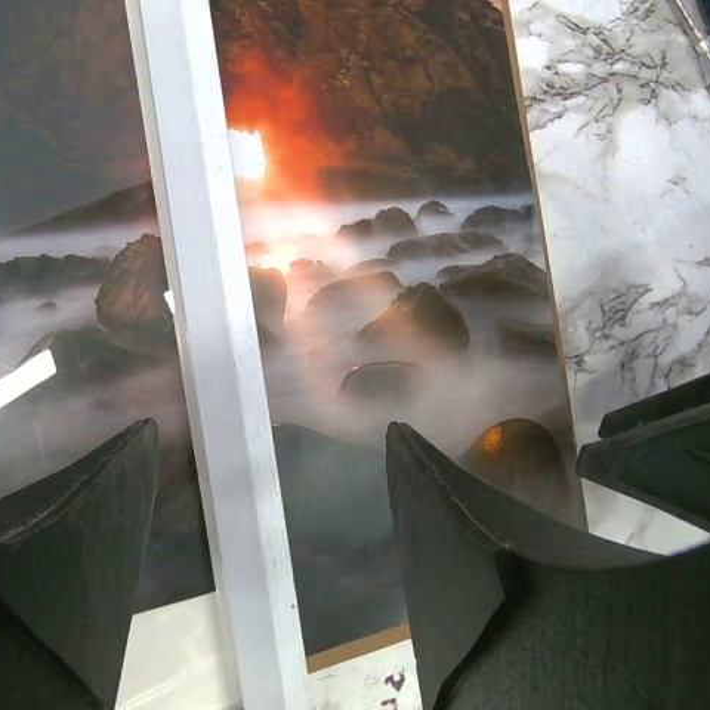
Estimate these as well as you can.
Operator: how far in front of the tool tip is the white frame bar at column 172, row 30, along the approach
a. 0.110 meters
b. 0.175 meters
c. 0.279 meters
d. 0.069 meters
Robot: b
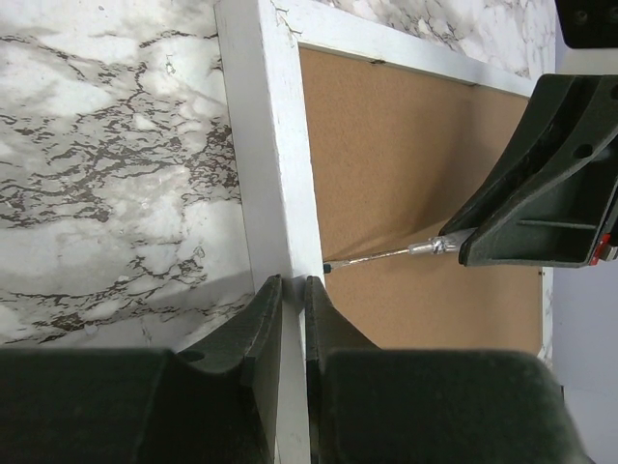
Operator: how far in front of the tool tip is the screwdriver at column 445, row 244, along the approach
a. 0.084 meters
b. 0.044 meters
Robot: b
